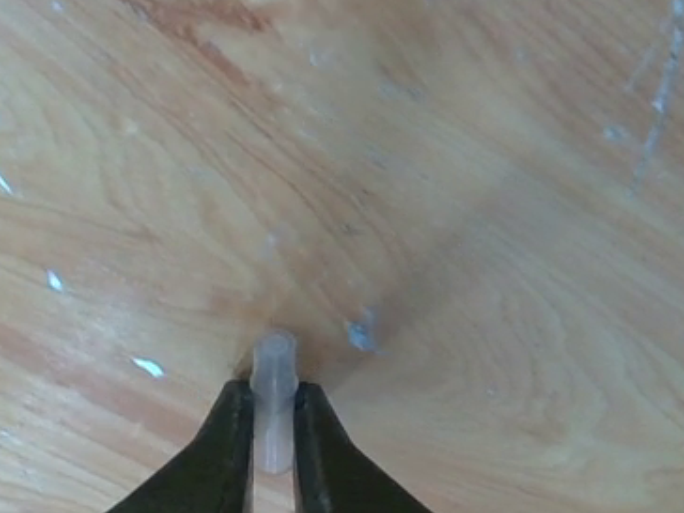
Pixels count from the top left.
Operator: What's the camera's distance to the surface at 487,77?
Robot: Roughly 11.3 cm from the viewpoint.
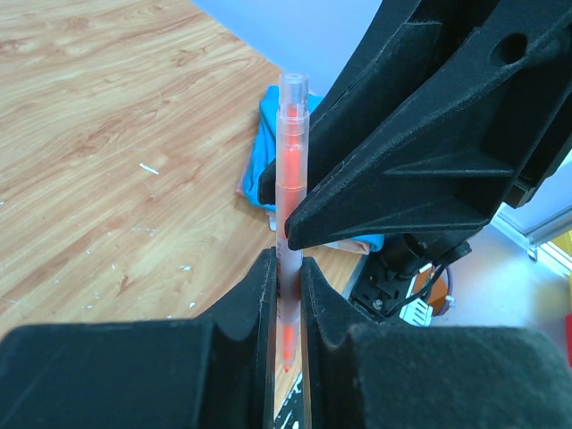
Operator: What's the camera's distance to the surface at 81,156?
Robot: Roughly 41.5 cm from the viewpoint.
